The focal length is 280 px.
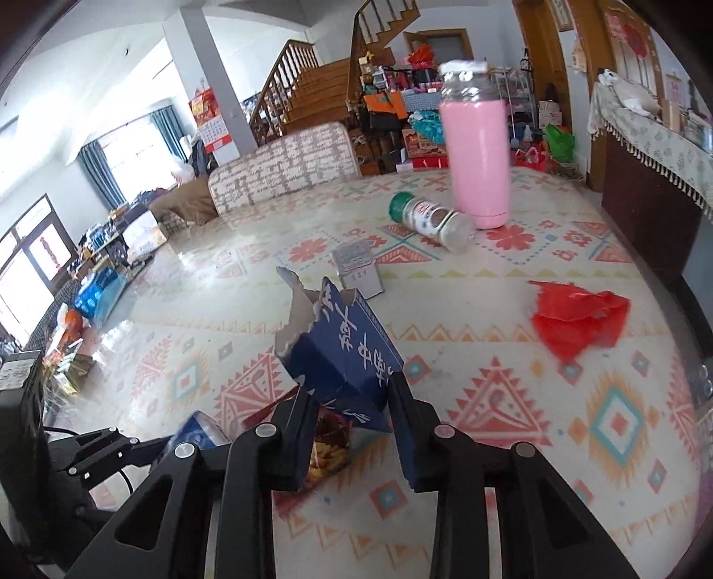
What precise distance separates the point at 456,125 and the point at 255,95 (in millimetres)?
5457

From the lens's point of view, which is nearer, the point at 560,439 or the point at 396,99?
the point at 560,439

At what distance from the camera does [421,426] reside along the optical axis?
8.1 cm

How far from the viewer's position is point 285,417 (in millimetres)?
88

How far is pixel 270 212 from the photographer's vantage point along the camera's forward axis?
1.696 ft

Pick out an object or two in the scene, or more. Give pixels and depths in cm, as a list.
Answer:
- torn blue carton (343, 356): 9.3 cm
- red plastic bag (579, 316): 14.5 cm

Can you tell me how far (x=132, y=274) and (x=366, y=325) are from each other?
2.596 feet

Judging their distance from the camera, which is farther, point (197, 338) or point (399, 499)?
point (197, 338)

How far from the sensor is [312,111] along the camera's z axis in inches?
119.34

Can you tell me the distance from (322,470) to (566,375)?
0.170m

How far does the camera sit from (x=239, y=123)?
2.185m

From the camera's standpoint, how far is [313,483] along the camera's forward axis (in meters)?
0.144

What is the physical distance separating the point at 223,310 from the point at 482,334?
11.24 inches

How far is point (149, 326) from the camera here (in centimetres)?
35.6

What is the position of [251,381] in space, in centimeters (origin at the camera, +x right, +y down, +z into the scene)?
(-8.7, 6.5, 22.0)

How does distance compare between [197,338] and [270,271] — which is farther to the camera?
[270,271]

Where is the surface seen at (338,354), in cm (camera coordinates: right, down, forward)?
(-0.4, 1.6, 9.0)

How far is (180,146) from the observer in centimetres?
501.7
